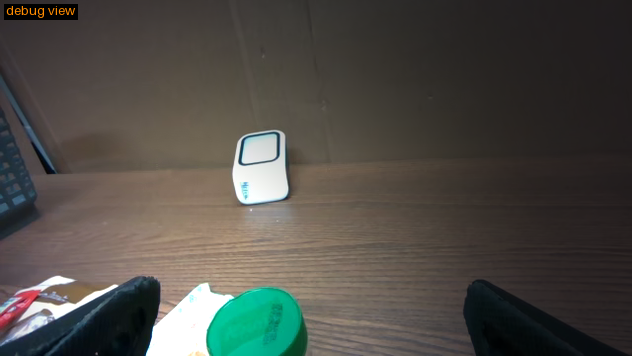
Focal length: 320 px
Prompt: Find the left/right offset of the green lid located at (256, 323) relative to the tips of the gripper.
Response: 3.9 centimetres left

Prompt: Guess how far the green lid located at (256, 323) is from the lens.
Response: about 21.5 centimetres

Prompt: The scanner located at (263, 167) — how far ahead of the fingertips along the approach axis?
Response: about 41.1 centimetres

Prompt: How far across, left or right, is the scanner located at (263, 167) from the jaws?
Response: 8.5 centimetres left

